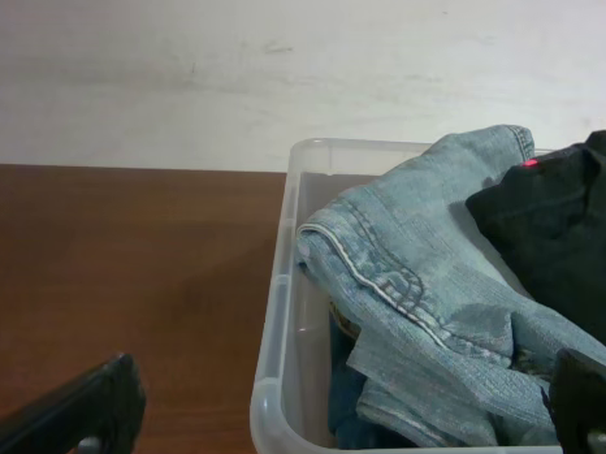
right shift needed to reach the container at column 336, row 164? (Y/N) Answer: N
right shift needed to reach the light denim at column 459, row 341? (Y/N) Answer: Y
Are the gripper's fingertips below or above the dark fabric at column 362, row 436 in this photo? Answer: In the photo, the gripper's fingertips are above the dark fabric at column 362, row 436.
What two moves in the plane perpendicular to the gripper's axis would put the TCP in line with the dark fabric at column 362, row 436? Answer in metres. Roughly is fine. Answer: Move 0.01 m right and 0.09 m down.
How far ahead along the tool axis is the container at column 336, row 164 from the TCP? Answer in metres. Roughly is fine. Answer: Roughly 0.26 m.
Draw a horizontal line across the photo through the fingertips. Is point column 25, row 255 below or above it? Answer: In the photo, point column 25, row 255 is above the fingertips.
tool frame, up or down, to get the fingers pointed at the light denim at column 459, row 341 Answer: You'd move down.
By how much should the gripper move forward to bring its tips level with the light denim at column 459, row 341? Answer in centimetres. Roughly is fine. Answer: 5 cm from the fingertips.
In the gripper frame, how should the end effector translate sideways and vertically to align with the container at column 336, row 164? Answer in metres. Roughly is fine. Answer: Shift 0.01 m left and 0.04 m down.
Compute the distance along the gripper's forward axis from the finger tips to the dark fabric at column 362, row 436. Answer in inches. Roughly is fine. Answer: Around 2 in forward.
